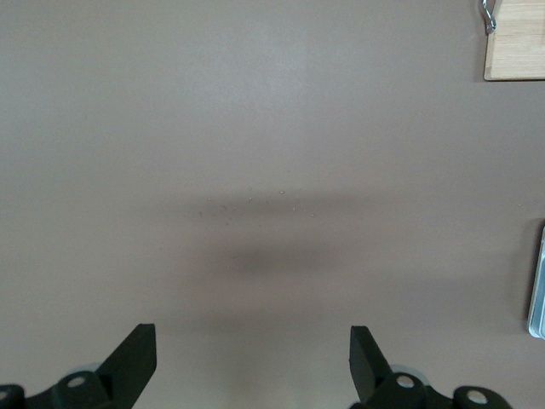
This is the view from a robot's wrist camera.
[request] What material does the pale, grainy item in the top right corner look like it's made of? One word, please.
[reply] Wood
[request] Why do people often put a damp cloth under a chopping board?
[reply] To stop it slipping
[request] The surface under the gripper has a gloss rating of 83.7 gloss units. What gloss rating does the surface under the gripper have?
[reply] The surface has a gloss rating of 83.7 gloss units.
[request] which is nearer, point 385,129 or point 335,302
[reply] Between point 385,129 and point 335,302, the one closer to the camera is point 385,129.
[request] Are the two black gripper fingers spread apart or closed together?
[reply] They are spread apart, with a wide gap between them.
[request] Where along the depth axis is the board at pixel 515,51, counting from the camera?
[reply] From the viewpoint of this photo, the board at pixel 515,51 is 440 millimetres away.
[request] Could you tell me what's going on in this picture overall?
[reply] A robot's gripper is looking at a mostly bare, greyish surface with soft, dark reflections and a few tiny droplets or specks in the middle. Only parts of a couple of items show along the right side, and nothing is between the fingers.
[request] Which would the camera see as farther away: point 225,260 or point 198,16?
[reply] When point 225,260 and point 198,16 are compared by camera distance, the farther is point 225,260.
